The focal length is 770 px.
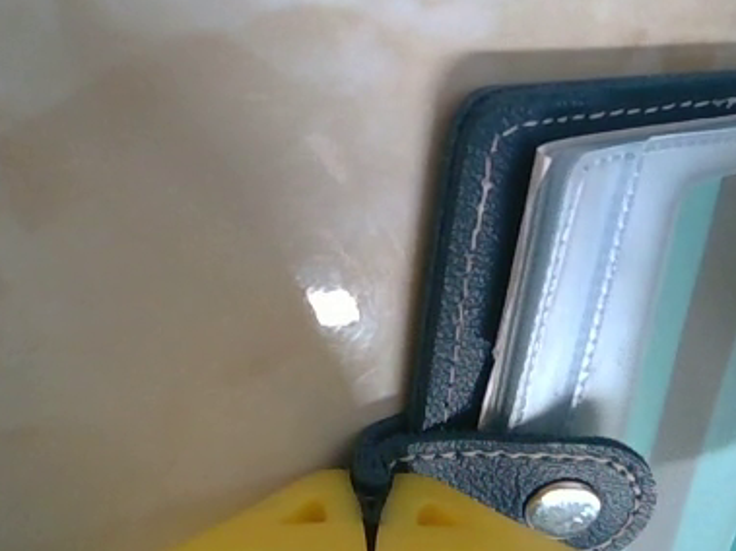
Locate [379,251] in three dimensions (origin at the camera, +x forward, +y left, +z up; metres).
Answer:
(0.083, -0.001, 0.003)

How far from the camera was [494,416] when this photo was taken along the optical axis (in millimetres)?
93

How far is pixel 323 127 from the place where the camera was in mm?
72

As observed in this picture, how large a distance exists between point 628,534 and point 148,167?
0.085 meters

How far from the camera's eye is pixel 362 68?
71 millimetres

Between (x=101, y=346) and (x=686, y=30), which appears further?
(x=686, y=30)

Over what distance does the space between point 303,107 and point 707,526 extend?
4.51 inches

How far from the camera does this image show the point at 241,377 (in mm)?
81

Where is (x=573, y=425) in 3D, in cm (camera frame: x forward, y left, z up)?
(10.0, -2.7, -1.9)

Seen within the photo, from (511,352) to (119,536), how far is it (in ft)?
0.155

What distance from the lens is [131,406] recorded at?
2.96 inches

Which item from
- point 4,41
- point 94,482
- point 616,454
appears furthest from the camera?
point 616,454

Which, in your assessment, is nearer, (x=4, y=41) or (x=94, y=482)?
(x=4, y=41)

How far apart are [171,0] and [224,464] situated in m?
0.050

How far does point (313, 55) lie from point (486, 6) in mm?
20

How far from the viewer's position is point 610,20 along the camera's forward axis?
0.085 meters

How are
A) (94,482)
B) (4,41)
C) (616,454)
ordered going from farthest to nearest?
(616,454) > (94,482) > (4,41)

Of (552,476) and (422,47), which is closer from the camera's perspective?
(422,47)

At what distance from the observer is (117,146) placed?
0.063 metres

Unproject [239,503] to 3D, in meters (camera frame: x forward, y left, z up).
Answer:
(0.089, 0.015, -0.026)

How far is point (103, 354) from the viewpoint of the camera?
0.233 feet

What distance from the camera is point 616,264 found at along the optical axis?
89 mm

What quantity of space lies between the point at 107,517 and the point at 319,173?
0.137 feet
